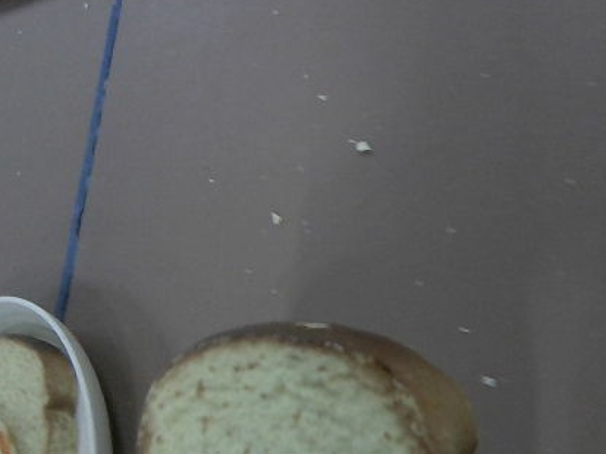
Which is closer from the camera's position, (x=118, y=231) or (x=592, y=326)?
(x=592, y=326)

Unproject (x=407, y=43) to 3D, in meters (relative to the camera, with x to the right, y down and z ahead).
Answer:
(0.049, -0.086, 0.311)

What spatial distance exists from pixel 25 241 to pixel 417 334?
29.9 cm

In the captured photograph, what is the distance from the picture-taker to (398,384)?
0.15 m

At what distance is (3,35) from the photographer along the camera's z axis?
542mm

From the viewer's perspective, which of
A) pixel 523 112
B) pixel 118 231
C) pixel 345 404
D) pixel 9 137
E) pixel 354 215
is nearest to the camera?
pixel 345 404

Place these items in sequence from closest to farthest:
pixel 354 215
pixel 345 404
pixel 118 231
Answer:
1. pixel 345 404
2. pixel 354 215
3. pixel 118 231

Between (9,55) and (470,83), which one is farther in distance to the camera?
(9,55)

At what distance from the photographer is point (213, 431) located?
6.86 inches

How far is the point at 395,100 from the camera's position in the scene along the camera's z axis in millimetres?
309

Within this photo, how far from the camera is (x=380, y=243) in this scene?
0.984ft

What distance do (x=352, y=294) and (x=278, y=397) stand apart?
0.14 metres

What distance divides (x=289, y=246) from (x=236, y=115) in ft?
0.28

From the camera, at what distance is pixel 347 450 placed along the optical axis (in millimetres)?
154

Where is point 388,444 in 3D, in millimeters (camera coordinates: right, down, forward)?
(19, 47, 149)

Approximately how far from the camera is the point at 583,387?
0.24 m

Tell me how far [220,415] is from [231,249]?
0.18 m

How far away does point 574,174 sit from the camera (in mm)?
252

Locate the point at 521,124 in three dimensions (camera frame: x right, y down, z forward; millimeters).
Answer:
(89, -42, 269)

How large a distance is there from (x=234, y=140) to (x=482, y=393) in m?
0.19

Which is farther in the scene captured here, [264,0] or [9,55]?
[9,55]

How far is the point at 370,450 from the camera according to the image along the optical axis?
0.15 metres

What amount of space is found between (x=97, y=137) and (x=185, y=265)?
12.4cm
